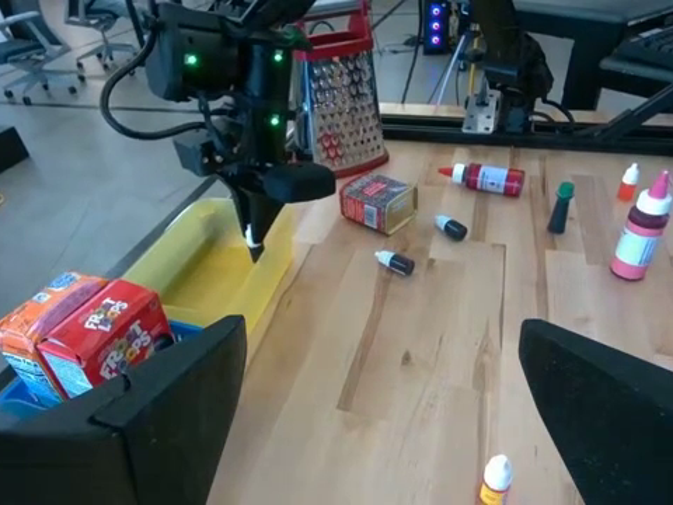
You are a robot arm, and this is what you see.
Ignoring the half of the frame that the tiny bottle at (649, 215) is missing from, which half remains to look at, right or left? right
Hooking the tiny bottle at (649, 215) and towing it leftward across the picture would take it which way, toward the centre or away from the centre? toward the centre
